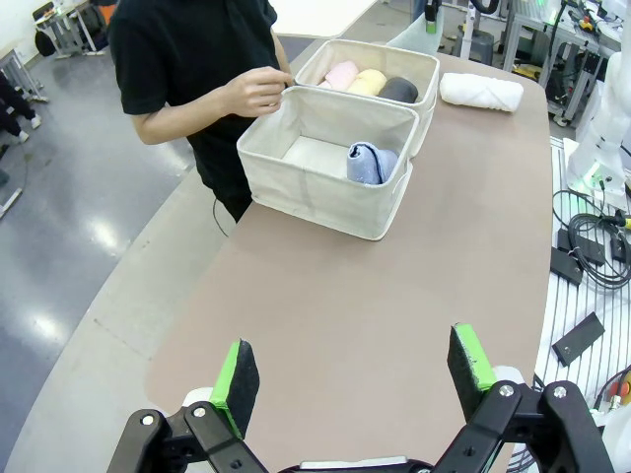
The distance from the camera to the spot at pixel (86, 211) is 1.96 meters.
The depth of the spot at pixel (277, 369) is 0.52 meters.
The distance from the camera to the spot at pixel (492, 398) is 0.08 meters.
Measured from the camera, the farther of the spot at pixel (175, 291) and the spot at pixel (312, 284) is the spot at pixel (175, 291).
